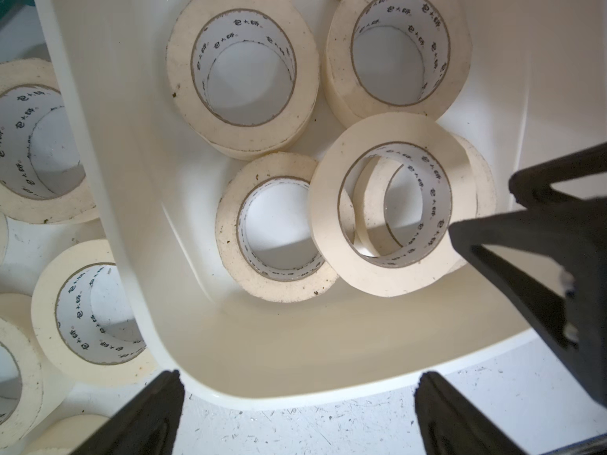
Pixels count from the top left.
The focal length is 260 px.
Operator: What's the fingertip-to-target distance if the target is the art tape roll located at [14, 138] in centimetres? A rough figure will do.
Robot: About 30 cm.
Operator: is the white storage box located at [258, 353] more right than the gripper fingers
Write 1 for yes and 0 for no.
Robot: 0
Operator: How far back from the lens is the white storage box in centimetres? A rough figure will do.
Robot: 21 cm from the camera.
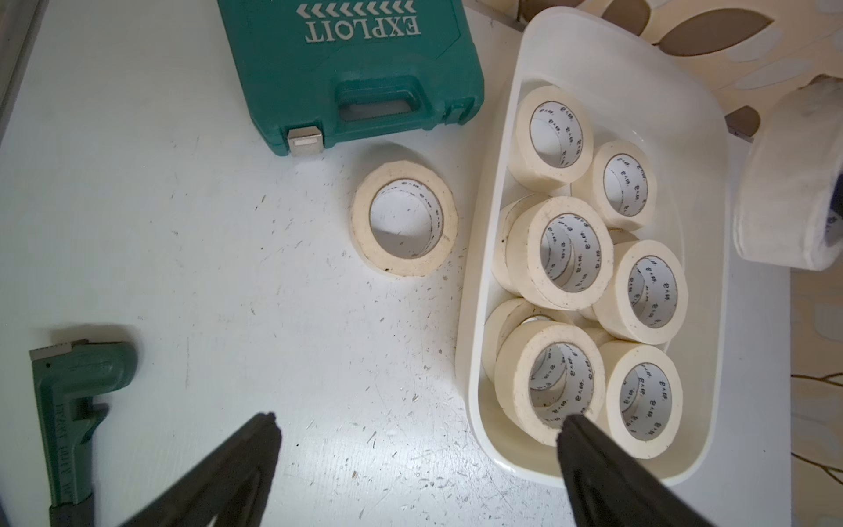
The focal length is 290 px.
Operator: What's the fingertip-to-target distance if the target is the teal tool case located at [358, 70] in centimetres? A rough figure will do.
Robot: About 30 cm.
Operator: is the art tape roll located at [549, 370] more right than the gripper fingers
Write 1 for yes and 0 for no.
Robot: 1
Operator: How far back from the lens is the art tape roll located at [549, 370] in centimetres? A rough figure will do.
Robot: 36 cm from the camera.
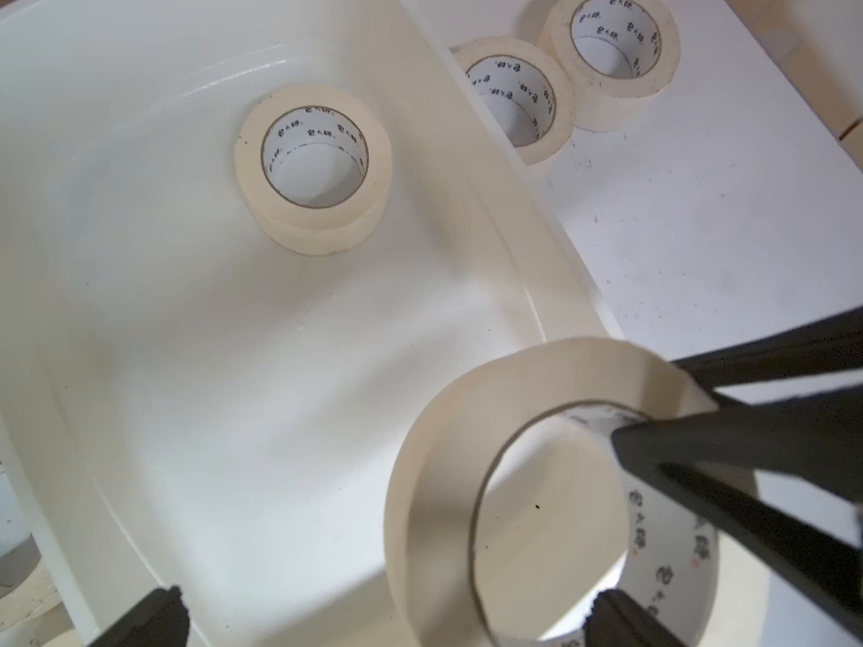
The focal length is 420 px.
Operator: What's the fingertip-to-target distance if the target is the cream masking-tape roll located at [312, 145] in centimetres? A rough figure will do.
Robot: About 35 cm.
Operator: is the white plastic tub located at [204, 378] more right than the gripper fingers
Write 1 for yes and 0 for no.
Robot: 0
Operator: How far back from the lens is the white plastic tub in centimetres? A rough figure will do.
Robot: 32 cm from the camera.
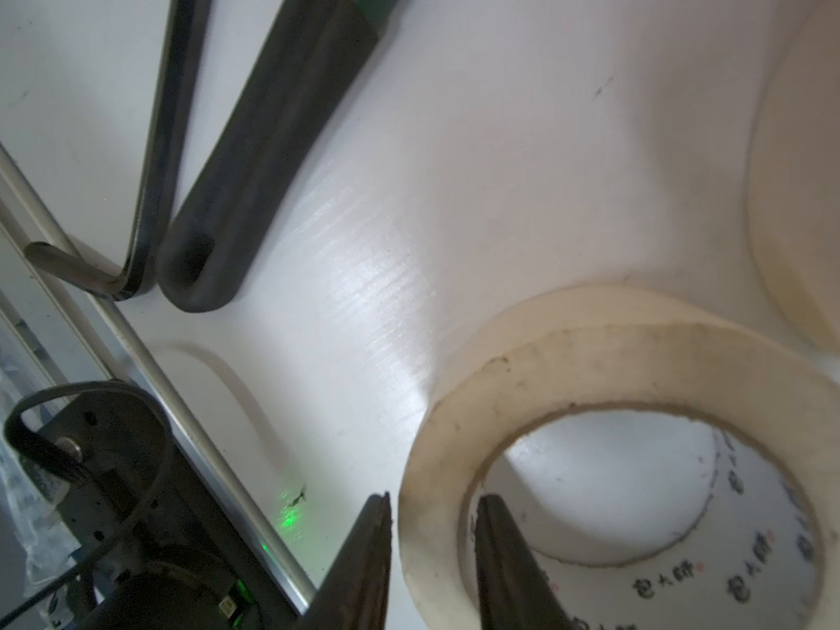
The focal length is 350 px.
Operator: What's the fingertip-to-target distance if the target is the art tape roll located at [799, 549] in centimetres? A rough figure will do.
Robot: About 8 cm.
